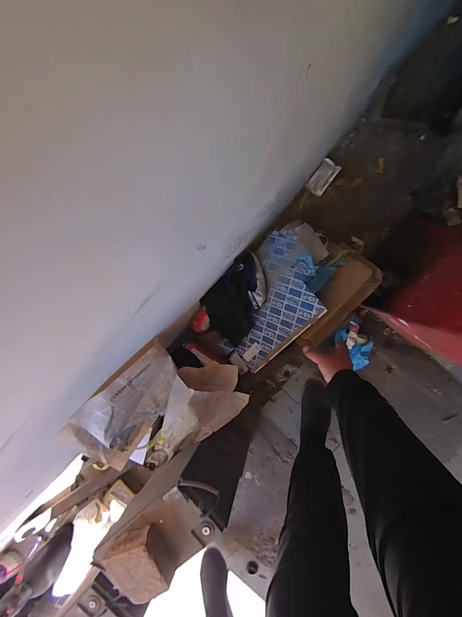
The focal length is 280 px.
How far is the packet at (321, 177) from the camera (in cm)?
98.1
